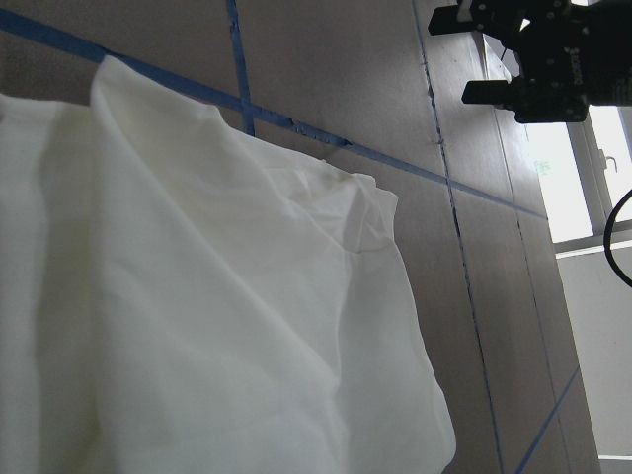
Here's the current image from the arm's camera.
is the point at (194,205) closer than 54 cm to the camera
yes
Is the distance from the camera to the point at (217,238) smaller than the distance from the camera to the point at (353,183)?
yes
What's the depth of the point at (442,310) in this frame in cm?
51.7 cm
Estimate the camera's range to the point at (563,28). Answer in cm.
33.7 cm
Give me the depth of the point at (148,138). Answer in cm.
22.0 cm
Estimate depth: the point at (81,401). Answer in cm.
17.9 cm
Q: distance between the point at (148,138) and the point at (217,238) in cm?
6.1 cm
